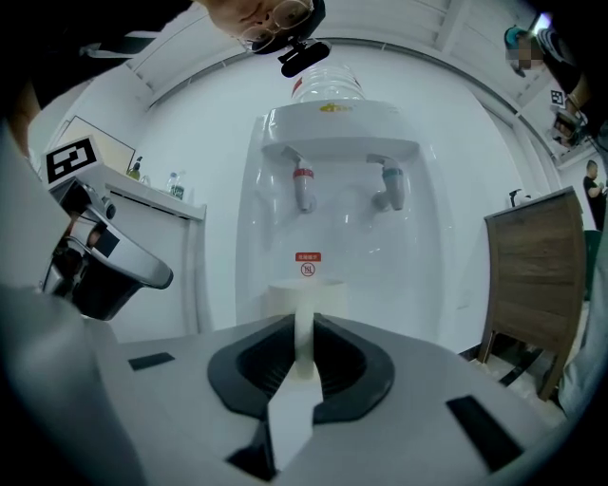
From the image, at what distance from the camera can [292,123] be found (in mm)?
185

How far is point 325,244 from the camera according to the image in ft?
0.628

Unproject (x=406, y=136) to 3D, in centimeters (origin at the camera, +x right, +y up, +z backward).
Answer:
(14.7, 15.3, -15.5)

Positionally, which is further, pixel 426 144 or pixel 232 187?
pixel 232 187

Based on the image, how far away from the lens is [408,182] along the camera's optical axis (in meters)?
0.175

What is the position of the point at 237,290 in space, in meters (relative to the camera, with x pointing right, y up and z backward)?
(-0.087, -0.065, -0.170)

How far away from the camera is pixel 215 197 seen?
58.6 cm

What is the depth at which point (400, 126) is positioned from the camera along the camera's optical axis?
0.518ft

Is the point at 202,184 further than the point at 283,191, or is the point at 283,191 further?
the point at 202,184

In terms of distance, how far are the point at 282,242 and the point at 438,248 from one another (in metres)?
0.208

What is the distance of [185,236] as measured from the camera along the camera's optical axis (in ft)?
1.743

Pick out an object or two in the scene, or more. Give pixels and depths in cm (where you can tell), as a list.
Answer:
- wooden cabinet [531,275]
- blue tap [390,185]: 14.1 cm
- red tap [304,185]: 15.4 cm
- cup [306,301]

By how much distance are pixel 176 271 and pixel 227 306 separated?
0.903ft

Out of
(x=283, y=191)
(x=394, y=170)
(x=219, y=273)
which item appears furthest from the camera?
(x=219, y=273)

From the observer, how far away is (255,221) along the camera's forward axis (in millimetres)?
185

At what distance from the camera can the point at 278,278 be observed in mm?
190

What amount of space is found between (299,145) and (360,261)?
18.4 cm

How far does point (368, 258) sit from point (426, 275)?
0.086 meters
